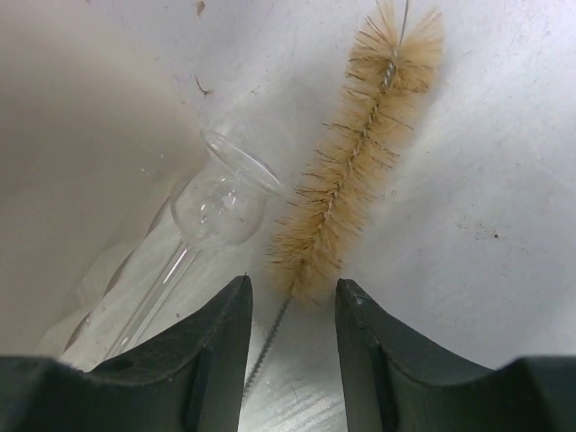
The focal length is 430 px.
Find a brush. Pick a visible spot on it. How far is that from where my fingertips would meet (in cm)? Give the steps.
Where the fingertips would meet: at (292, 286), depth ≈ 14.9 cm
Brush: at (395, 54), depth ≈ 14.4 cm
Ahead = object depth − fingertip depth = 14.4 − 14.9 = -0.5 cm
Right of the fingertips ≈ 3.5 cm
Down from the fingertips ≈ -7.9 cm
Straight-line distance = √(ahead² + right² + down²) = √((-0.5)² + 3.5² + (-7.9)²) = 8.7 cm
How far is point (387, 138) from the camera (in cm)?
14.6
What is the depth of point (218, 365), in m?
0.086
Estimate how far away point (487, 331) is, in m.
0.144
